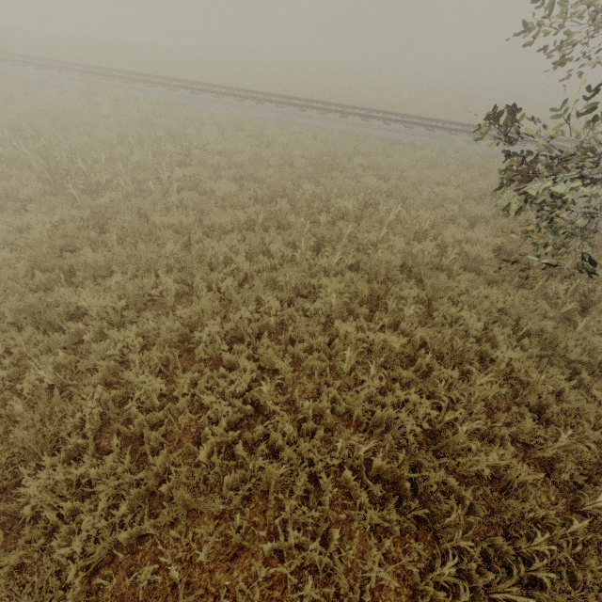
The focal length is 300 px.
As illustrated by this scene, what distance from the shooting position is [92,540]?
2.88m

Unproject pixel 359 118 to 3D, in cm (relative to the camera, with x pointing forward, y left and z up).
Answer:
(1530, -299, 930)

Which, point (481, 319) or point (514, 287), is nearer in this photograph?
point (481, 319)

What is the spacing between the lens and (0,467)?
11.2ft

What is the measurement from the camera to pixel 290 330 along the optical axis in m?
5.16

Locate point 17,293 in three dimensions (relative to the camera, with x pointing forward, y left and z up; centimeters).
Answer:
(522, 492, 14)

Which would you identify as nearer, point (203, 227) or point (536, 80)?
point (203, 227)

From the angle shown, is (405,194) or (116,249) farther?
(405,194)

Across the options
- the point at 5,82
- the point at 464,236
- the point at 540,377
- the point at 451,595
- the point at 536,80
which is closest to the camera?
the point at 451,595

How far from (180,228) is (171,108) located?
10.6m

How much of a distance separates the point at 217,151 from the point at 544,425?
1175 cm

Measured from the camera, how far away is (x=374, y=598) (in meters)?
3.08

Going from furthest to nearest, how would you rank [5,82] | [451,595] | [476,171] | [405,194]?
[5,82]
[476,171]
[405,194]
[451,595]

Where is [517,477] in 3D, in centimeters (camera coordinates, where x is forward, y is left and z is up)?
(390, -281, -229)

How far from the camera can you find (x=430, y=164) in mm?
12000

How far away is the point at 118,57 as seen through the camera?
874 inches

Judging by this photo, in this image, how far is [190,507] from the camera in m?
3.41

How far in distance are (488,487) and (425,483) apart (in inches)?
42.8

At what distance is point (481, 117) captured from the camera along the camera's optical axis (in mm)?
20156

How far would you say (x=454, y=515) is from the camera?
3084 mm

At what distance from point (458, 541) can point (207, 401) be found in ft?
10.4

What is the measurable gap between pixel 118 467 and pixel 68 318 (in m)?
3.23
